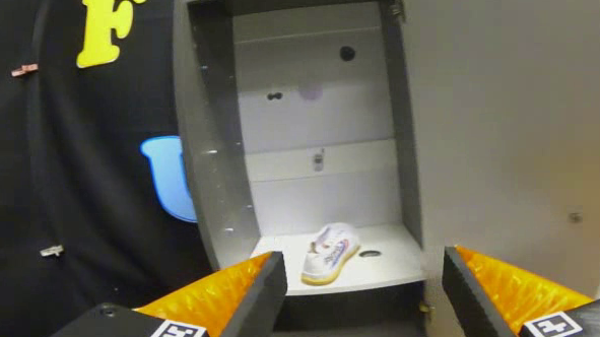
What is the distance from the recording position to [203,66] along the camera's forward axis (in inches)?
19.71

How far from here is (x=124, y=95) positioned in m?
0.827

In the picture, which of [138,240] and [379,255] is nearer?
[379,255]

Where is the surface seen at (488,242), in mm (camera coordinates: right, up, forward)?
(166, -85, 264)

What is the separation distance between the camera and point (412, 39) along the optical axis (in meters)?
0.370

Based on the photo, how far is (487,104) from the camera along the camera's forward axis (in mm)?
230

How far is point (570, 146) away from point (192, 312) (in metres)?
0.205

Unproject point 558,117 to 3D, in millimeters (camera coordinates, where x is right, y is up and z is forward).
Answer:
(147, 28, 147)

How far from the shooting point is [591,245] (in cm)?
13.0

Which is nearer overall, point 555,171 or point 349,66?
point 555,171

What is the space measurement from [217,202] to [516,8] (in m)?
0.489

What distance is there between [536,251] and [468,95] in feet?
0.542

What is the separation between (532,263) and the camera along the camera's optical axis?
0.636 ft

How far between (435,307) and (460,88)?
0.402m

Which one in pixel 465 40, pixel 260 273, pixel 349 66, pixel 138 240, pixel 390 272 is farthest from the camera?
pixel 138 240

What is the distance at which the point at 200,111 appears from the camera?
48.7 centimetres

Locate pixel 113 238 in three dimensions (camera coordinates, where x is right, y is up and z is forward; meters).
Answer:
(-0.563, -0.259, 0.865)

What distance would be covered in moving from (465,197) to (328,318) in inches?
19.42

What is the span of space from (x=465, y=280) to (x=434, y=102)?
0.935 feet

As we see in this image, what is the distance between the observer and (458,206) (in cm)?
32.7

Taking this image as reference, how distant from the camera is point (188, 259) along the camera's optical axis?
886 mm

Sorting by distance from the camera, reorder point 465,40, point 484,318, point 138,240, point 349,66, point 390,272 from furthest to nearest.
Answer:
1. point 138,240
2. point 349,66
3. point 390,272
4. point 465,40
5. point 484,318

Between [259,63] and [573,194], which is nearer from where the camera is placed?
[573,194]
